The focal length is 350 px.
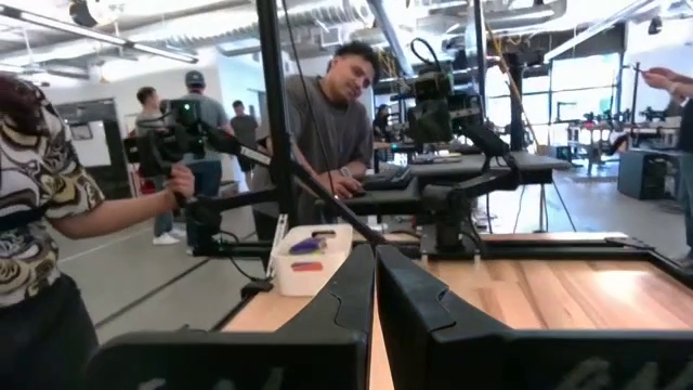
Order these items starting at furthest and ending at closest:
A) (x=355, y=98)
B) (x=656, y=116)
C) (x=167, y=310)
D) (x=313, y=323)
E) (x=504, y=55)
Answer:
1. (x=656, y=116)
2. (x=167, y=310)
3. (x=355, y=98)
4. (x=504, y=55)
5. (x=313, y=323)

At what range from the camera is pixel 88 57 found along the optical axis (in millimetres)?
4841

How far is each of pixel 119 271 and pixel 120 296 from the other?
62.9 centimetres

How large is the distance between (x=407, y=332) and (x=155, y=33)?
5.489 metres

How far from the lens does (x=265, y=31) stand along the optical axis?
29.43 inches

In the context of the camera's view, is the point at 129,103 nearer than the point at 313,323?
No

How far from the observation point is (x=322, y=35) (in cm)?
497.2

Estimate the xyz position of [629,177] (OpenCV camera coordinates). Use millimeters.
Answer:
(3674, -252, 4474)

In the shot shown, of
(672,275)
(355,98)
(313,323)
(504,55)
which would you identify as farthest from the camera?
(355,98)

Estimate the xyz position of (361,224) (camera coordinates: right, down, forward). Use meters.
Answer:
(0.039, 0.062, 0.789)

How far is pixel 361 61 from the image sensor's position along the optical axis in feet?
4.648

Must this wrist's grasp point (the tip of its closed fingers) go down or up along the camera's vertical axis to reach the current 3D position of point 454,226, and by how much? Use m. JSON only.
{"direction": "down", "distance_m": 0.046}

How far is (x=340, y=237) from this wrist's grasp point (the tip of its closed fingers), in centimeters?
64.4

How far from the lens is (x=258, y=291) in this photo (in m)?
0.677

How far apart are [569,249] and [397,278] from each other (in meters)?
0.781

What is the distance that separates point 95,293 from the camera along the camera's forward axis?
2.707 m

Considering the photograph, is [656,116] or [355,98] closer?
[355,98]

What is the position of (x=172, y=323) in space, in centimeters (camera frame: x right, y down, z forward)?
(-106.4, 78.9, 218.3)

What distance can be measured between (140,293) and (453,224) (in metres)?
2.680

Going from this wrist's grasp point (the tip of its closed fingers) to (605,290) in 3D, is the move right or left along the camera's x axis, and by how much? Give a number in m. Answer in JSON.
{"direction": "right", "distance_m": 0.419}

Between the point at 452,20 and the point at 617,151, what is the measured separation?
2.932m

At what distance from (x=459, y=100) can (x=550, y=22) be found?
18.041 feet

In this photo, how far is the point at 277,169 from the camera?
810 millimetres

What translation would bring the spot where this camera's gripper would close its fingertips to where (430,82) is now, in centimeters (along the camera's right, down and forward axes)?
(14.5, -22.2, 51.8)

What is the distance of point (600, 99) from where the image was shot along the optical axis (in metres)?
4.866

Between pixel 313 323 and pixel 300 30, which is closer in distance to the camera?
pixel 313 323

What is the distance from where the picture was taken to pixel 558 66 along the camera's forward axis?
195.05 inches
